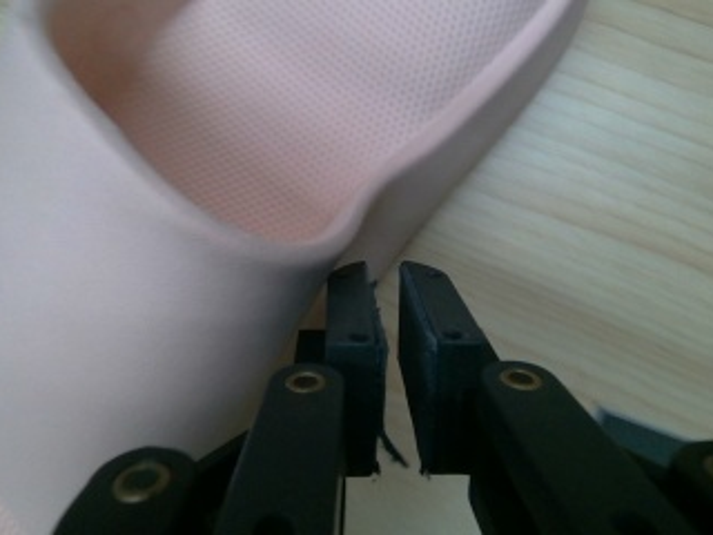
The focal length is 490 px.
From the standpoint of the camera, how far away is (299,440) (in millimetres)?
59

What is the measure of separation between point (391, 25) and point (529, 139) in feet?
0.180

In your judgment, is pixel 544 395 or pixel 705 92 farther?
pixel 705 92

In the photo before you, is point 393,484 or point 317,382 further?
point 393,484

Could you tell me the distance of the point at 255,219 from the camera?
0.150 metres

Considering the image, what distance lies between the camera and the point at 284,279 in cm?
9.7

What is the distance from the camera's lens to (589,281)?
5.84 inches

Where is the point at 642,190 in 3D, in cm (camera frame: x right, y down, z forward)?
(8.8, -2.4, 15.0)

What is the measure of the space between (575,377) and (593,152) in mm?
69

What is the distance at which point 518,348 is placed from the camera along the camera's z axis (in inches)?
5.79

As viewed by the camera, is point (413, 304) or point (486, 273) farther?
point (486, 273)

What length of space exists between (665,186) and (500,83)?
0.238 feet

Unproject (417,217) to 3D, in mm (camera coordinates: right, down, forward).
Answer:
(17, -14, 137)

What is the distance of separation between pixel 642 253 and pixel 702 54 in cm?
6.6

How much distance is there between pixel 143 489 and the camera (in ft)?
0.180

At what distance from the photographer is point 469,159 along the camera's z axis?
0.456 ft

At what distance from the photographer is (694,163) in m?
0.151
